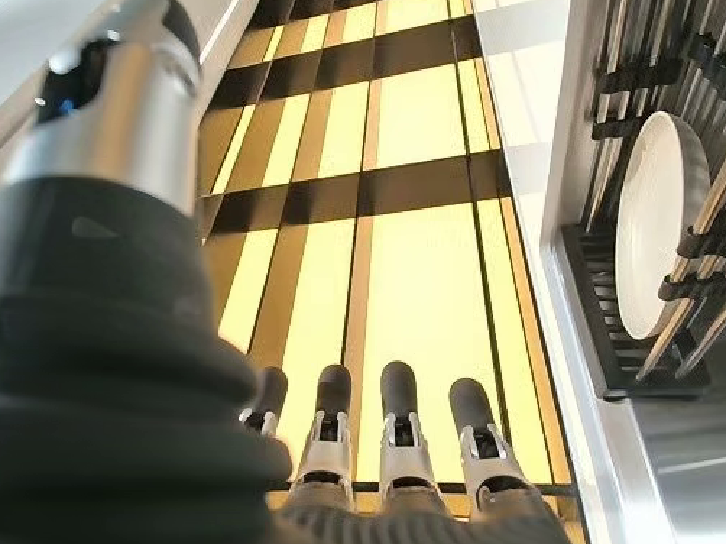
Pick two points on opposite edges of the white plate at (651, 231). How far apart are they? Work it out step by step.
True span ~ 18.9 cm
Endpoints: (624, 324), (684, 122)
Span in the image = sqrt((684 - 624)**2 + (324 - 122)**2) = 211 px
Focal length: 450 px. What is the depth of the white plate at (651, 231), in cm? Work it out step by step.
Distance from the camera = focal length * true span / span in the image = 450 * 18.9 / 211 = 40.3 cm
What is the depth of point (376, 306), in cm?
76.1
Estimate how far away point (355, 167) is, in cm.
92.4
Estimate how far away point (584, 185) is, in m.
0.49
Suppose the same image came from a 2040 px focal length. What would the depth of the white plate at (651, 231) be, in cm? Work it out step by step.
Distance from the camera = focal length * true span / span in the image = 2040 * 18.9 / 211 = 182.7 cm
